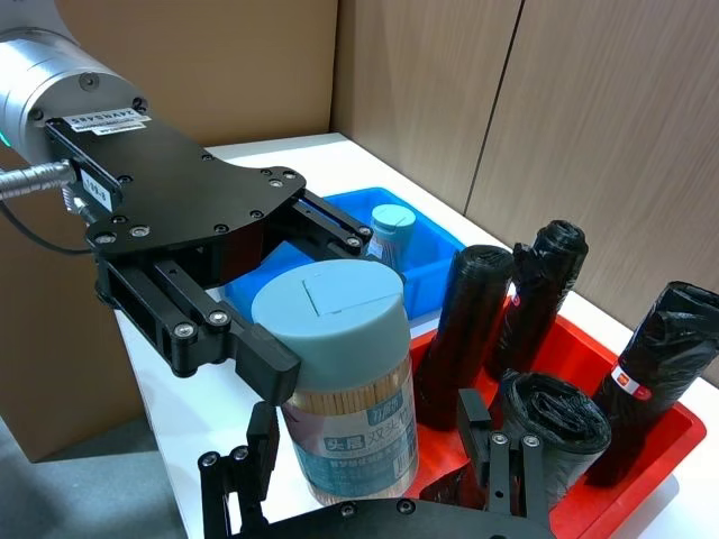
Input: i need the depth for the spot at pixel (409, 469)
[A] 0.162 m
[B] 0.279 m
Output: A
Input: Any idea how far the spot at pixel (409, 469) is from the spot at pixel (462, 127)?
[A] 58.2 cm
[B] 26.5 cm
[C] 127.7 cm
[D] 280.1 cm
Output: A
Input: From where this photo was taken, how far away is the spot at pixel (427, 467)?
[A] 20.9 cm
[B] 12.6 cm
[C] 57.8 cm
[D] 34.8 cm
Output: D
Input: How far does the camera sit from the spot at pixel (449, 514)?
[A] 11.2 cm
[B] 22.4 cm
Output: A
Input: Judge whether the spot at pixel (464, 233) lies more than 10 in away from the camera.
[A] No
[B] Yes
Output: B
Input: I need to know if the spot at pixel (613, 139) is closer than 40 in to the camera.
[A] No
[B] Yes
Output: B
